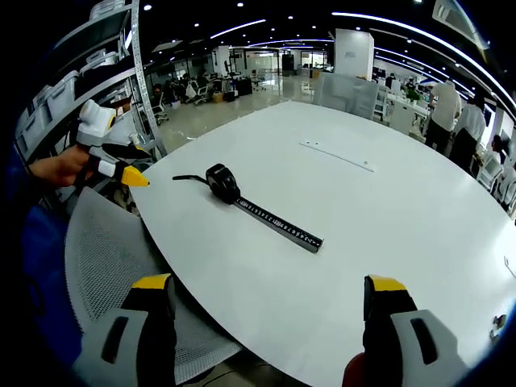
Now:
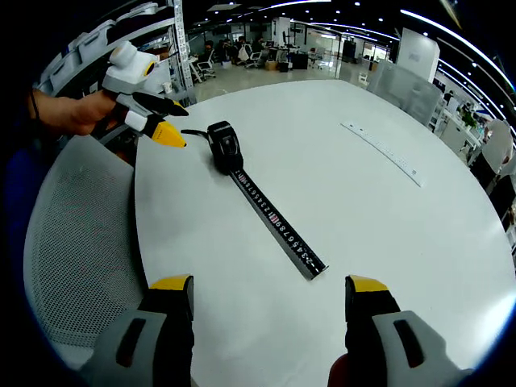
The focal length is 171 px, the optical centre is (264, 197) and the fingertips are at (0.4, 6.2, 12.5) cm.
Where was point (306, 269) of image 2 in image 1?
[311, 246]
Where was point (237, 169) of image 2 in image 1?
[237, 198]
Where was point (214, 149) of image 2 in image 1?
[215, 187]
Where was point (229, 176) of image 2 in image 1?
[232, 204]
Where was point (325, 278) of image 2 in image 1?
[324, 248]
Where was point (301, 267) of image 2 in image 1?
[307, 246]
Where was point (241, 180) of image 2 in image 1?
[243, 205]
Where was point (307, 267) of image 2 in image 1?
[311, 244]
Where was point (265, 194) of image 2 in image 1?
[264, 210]
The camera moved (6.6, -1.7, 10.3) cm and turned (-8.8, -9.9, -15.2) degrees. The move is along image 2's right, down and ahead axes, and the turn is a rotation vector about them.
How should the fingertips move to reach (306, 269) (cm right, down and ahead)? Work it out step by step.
Same point in image 1: (311, 246)
Lens distortion: small
With the camera's turn undone = (311, 246) rotated by (8.8, 9.9, 15.2) degrees = (330, 235)
Shift in y = 235 - 269 = -34 px
Pixels from centre = 235 - 197 = 38 px
Depth = (focal length * move down - pixels from centre * move ahead) / shift = (171 * (-1.7) - 38 * 10.3) / (-34) = (-290.7 - 391.4) / (-34) = -682.1 / (-34) = 20.1 cm
Right of the camera: about 5.3 cm
Down from the camera: about 9.2 cm
Offset = (right, down, depth) - fingertips = (5.3, 9.2, 20.1) - (0.4, 6.2, 12.5) = (4.9, 3.0, 7.6) cm
If I closed now, would that point be between the fingertips? no
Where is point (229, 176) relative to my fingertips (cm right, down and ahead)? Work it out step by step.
Same point in image 1: (232, 204)
Lens distortion: small
With the camera's turn undone = (232, 204) rotated by (8.8, 9.9, 15.2) degrees = (264, 173)
Shift in x = 264 - 229 = 35 px
Pixels from centre = 264 - 264 = 0 px
Depth = (focal length * move right - pixels from centre * move ahead) / shift = (171 * 6.6 - 0 * 10.3) / 35 = (1128.6 - 0) / 35 = 1128.6 / 35 = 32.2 cm
Right of the camera: about -6.8 cm
Down from the camera: about -4.2 cm
Offset = (right, down, depth) - fingertips = (-6.8, -4.2, 32.2) - (0.4, 6.2, 12.5) = (-7.2, -10.4, 19.7) cm
If I closed now, would that point be between the fingertips? no
